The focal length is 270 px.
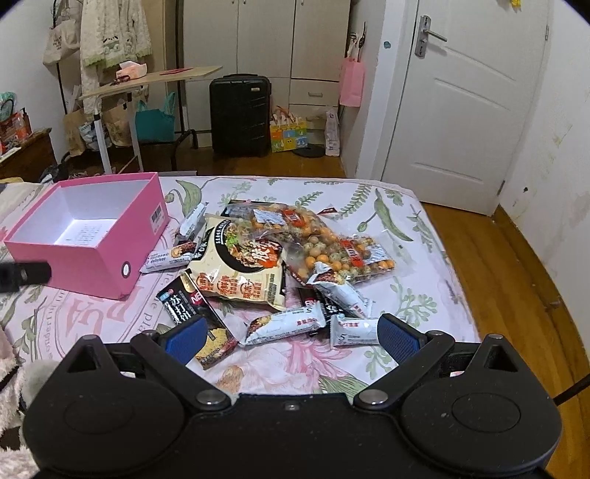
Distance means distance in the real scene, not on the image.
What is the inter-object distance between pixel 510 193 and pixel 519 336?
3.003ft

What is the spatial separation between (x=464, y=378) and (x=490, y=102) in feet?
5.238

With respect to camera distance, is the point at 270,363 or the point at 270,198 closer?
the point at 270,363

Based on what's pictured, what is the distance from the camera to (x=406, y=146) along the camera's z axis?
4.103ft

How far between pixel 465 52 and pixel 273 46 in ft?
3.773

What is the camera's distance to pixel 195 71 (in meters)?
0.905

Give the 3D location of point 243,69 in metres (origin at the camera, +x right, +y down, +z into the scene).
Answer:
(-0.301, -1.210, 1.469)

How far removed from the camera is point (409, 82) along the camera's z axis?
1018 millimetres

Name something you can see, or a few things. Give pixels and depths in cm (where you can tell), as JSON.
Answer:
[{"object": "pink box", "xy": [92, 258], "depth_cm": 30.1}, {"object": "black cracker packet", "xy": [192, 310]}, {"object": "large cream noodle bag", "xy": [240, 269], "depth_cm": 37.6}]

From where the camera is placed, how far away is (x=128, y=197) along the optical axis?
47.0 centimetres

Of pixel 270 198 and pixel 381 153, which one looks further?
pixel 381 153

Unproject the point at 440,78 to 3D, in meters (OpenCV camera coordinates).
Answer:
(0.721, -0.850, 0.967)

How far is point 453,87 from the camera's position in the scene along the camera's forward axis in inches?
38.58

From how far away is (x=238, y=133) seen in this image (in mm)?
1592

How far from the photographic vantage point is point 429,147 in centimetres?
123.4

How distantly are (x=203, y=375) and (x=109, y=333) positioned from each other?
157 millimetres

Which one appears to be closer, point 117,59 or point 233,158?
point 117,59

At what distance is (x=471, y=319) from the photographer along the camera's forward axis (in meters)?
0.407
